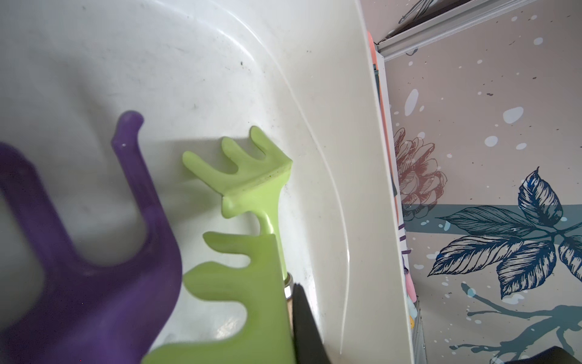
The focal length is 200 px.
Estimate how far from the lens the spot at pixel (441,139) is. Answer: 54.7 cm.
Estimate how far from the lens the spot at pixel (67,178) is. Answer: 7.8 cm.
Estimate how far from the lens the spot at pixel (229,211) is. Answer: 10.2 cm.
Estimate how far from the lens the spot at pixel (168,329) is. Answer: 10.1 cm.
